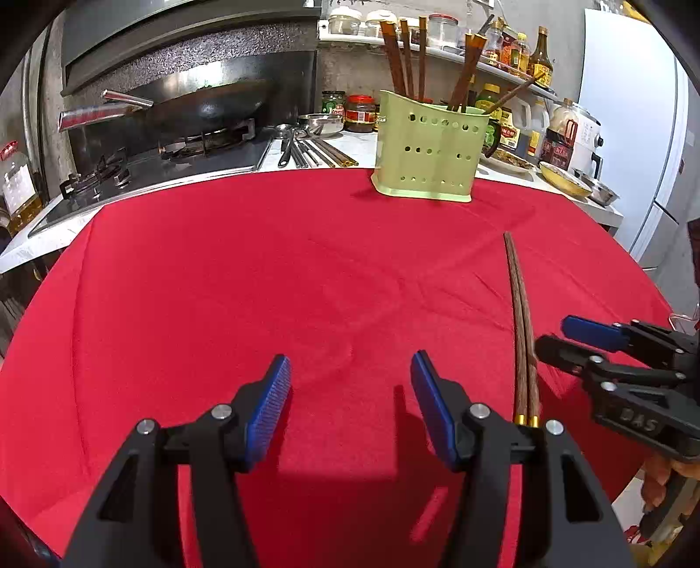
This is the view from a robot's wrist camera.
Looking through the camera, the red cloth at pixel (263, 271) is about 20.9 centimeters away.
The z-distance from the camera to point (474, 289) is 20.8 centimeters.
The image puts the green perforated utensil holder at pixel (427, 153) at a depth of 28.6 centimeters.
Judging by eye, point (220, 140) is 47.5 centimeters from the camera.
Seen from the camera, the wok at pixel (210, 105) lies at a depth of 35.3 centimeters.
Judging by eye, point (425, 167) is 30.0 centimeters from the camera.
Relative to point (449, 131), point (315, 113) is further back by 34.9 centimeters.
